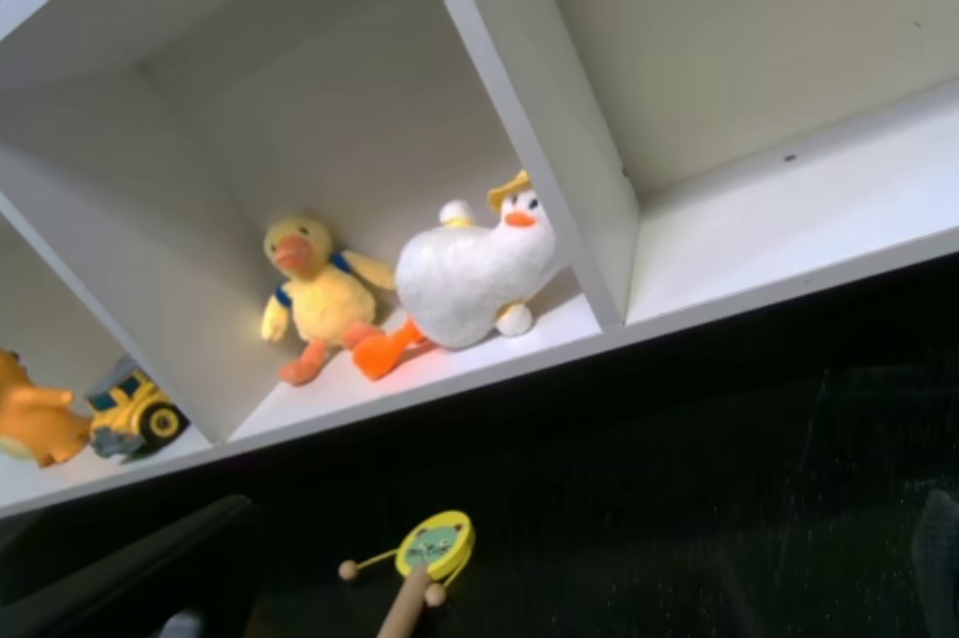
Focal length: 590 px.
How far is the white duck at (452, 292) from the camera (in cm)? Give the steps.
Physical span ≈ 7.4 cm
Endpoints: (427, 232), (473, 342)
Span in pixels = √((473 − 427)² + (342 − 232)²) = 119 px
Depth = focal length × physical span ÷ span in pixels = 590 × 7.4 ÷ 119 = 36.7 cm
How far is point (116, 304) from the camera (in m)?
0.395
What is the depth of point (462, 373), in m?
0.354
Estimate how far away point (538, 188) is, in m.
0.285
